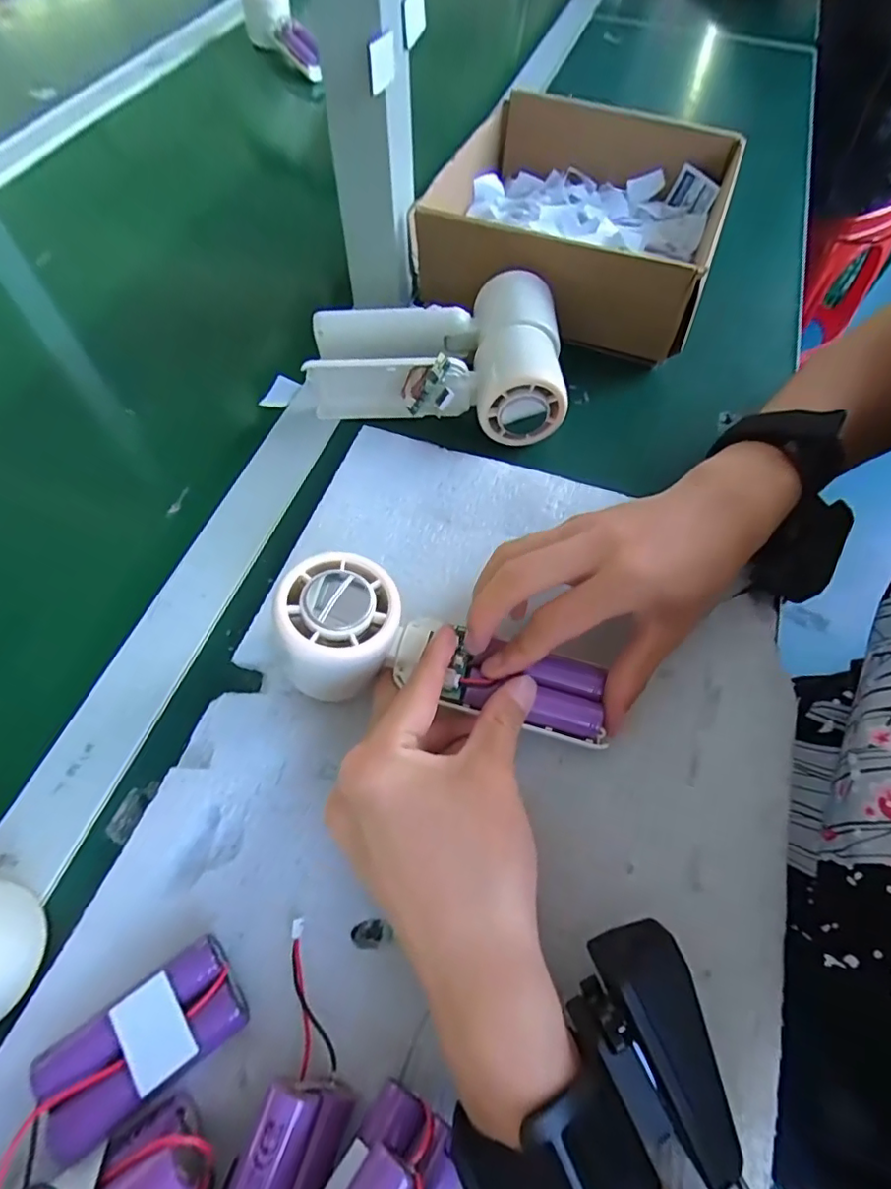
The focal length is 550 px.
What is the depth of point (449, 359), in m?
0.345
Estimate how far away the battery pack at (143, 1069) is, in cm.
20.6
